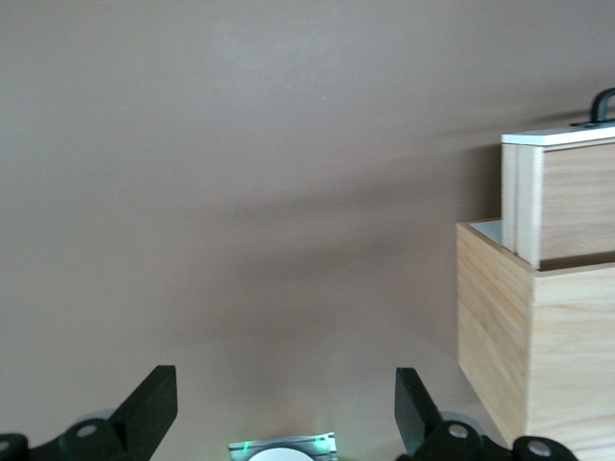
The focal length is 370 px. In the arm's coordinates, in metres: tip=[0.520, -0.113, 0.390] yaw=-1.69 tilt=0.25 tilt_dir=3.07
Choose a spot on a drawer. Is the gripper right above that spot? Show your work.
Drawer: at (566, 202)
Going straight down, the gripper lands at: (299, 188)
Error right in the picture ≈ 0.299 m
Error up in the picture ≈ 0.007 m (measured parallel to the ground, though from here the point appears below the landing spot)
Picture right, in the arm's axes = (cos(yaw), sin(yaw)) = (cos(-1.69), sin(-1.69)) = (-0.119, -0.993)
Picture up, in the arm's axes = (-sin(yaw), cos(yaw)) = (0.993, -0.119)
Move = error right × picture right + error up × picture up = 0.299 × (-0.119, -0.993) + 0.007 × (0.993, -0.119) = (-0.029, -0.298) m
New position = tip + move = (0.520, -0.113) + (-0.029, -0.298) = (0.491, -0.411) m
Length of the move = √((-0.029)² + (-0.298)²) = 0.299 m
Lined up (within 0.02 m)? 0.299 ≥ 0.02, so no
